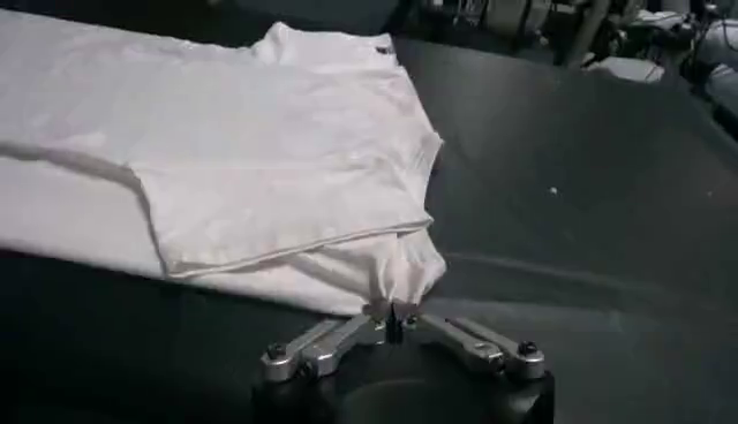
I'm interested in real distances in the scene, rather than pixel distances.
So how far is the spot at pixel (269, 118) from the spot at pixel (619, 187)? 35.2 cm
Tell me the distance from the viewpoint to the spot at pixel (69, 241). 24.1 cm
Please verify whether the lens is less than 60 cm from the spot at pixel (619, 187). Yes
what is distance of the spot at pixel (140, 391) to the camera 18.5 cm
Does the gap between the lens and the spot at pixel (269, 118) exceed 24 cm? Yes
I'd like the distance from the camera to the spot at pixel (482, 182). 34.6 cm
